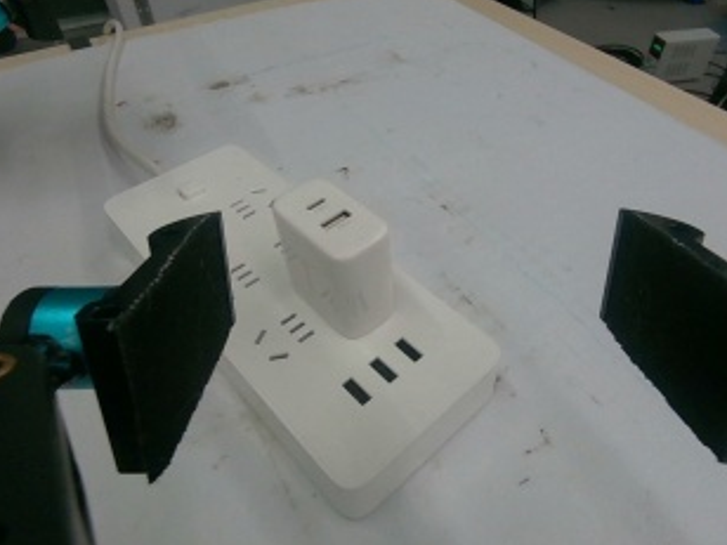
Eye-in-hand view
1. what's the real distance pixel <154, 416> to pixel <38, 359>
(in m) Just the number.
0.019
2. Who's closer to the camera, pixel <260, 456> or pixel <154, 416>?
pixel <154, 416>
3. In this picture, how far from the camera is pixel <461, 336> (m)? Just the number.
0.212
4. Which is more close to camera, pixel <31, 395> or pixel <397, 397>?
pixel <31, 395>
